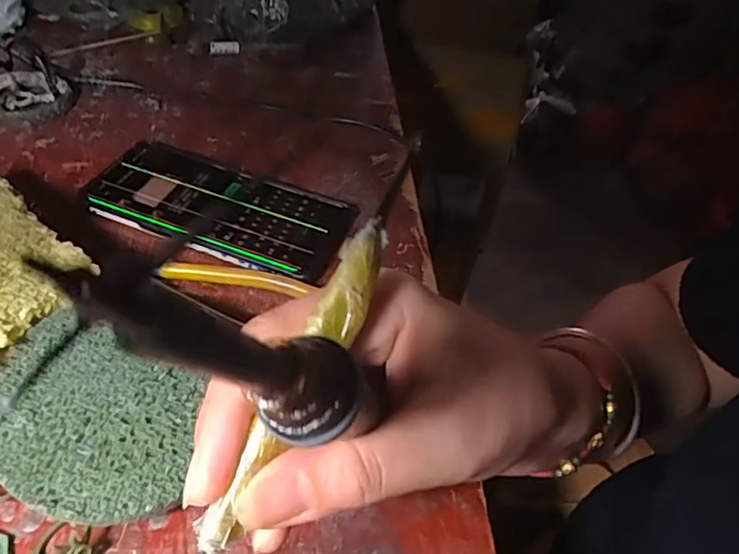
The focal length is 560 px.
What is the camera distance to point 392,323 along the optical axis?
6.88 inches

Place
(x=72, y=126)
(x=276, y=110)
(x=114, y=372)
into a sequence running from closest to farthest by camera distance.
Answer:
(x=114, y=372) < (x=72, y=126) < (x=276, y=110)

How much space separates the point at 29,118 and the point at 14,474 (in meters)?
0.303

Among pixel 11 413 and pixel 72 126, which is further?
pixel 72 126

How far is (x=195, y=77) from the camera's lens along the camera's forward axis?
489 mm

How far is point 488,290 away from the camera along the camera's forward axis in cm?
137.2

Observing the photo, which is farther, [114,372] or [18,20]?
[18,20]

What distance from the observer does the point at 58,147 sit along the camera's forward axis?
1.308 feet

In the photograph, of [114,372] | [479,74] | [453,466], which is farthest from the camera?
[479,74]

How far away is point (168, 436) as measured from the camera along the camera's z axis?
0.233 m

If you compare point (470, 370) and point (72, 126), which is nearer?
point (470, 370)

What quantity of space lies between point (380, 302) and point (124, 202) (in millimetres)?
243

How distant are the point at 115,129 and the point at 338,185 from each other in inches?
7.04

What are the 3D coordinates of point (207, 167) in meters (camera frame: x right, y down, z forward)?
(-0.116, -0.078, 0.395)

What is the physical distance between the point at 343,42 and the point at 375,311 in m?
0.458

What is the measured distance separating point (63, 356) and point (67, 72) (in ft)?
1.072

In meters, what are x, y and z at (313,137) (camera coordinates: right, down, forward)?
(-0.046, -0.113, 0.449)

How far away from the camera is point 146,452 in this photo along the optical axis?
0.744ft

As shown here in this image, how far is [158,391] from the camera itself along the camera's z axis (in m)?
0.247

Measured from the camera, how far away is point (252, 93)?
49.4cm

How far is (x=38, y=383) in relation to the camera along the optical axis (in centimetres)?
23.7

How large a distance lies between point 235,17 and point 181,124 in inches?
6.69

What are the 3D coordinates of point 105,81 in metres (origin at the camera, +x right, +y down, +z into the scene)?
(-0.224, -0.167, 0.467)
